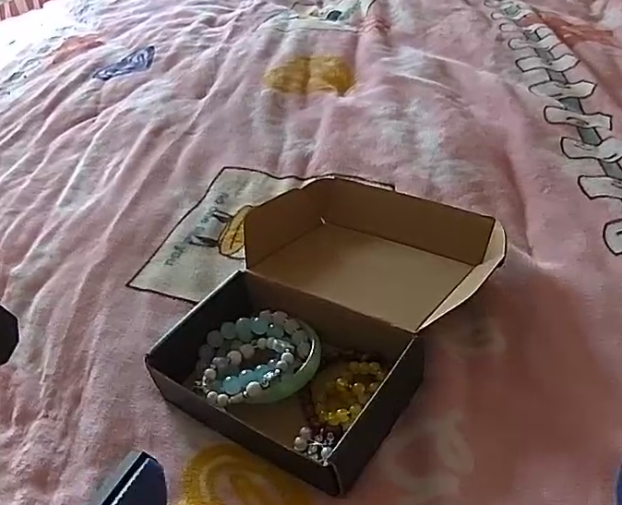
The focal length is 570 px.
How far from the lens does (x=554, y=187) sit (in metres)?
0.453

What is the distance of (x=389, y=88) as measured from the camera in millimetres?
629

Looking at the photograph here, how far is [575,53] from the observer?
62.9 centimetres

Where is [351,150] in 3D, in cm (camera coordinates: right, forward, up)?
(3.8, 55.3, 10.1)

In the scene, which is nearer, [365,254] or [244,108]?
[365,254]

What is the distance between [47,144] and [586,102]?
26.96 inches

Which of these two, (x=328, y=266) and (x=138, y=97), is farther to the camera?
(x=138, y=97)

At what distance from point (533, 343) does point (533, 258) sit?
8.3cm

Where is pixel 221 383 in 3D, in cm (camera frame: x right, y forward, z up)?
(-5.8, 35.3, -8.2)

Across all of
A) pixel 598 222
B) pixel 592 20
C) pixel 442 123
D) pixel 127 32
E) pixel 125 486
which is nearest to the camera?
pixel 125 486

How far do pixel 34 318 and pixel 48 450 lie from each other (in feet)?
0.450

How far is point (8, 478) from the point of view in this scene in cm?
34.9

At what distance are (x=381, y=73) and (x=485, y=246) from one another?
335 mm

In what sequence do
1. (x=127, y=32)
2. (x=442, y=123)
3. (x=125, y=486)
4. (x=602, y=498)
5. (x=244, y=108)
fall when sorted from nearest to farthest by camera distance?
(x=125, y=486), (x=602, y=498), (x=442, y=123), (x=244, y=108), (x=127, y=32)

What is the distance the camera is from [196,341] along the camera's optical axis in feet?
1.257

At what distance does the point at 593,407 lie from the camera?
0.987 ft

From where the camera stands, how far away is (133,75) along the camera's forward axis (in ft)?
2.759

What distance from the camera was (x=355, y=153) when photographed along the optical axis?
54.7 cm

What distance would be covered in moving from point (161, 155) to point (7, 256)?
20.0 centimetres

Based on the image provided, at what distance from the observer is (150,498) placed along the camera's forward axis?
0.346ft

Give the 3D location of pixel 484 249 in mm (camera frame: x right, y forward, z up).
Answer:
(128, 405, 3)

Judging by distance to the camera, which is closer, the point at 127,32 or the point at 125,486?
the point at 125,486

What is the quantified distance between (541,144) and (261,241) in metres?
0.275
